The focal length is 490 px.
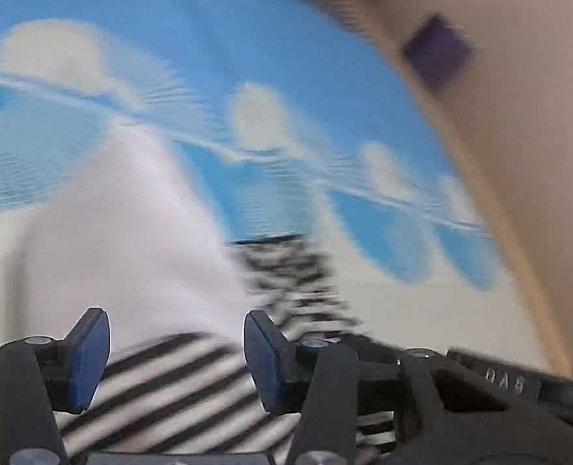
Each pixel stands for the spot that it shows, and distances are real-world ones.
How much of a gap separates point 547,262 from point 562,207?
157 mm

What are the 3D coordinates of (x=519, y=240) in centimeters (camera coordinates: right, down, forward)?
(68.1, 3.2, 129.4)

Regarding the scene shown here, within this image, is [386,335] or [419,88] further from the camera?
[419,88]

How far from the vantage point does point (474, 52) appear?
4.709 ft

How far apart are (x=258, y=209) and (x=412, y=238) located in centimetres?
33.5

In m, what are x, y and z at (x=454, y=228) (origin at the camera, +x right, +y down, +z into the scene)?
(0.331, -0.003, 0.912)

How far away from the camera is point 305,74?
0.840 metres

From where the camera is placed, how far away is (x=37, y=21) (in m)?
0.444

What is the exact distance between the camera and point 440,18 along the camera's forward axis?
1.393 meters

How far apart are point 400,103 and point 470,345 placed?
0.646 metres

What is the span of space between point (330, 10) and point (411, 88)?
31.2 centimetres

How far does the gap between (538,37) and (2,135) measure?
1.497 meters

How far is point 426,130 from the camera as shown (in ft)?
3.772

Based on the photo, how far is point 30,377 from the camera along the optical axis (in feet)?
0.256

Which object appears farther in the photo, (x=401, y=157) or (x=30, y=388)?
(x=401, y=157)

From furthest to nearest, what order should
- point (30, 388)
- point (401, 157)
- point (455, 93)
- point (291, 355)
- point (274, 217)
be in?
point (455, 93), point (401, 157), point (274, 217), point (291, 355), point (30, 388)

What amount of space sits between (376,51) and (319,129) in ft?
2.248

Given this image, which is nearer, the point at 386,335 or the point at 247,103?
the point at 386,335

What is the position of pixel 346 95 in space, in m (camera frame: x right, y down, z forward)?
(0.124, -0.264, 0.921)

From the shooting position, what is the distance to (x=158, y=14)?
0.623 m

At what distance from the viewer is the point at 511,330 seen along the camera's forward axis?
849mm

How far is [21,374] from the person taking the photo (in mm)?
78

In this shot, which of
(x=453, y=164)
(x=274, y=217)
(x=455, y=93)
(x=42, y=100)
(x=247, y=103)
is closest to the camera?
(x=42, y=100)
